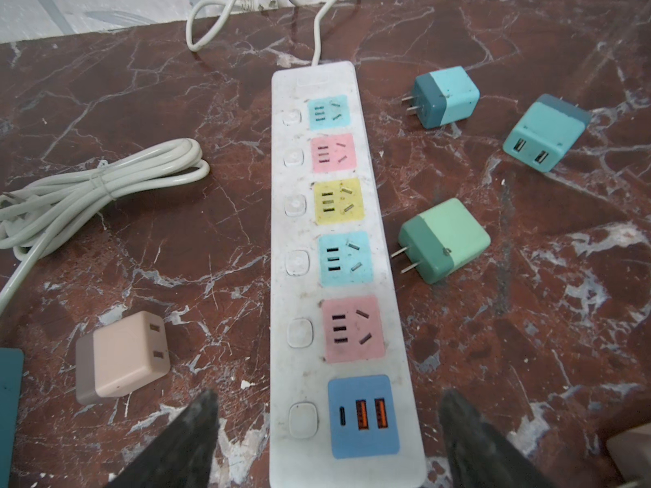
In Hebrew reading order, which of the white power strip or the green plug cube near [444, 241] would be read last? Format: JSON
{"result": "the white power strip"}
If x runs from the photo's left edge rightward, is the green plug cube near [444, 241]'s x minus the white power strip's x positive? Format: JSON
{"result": "yes"}
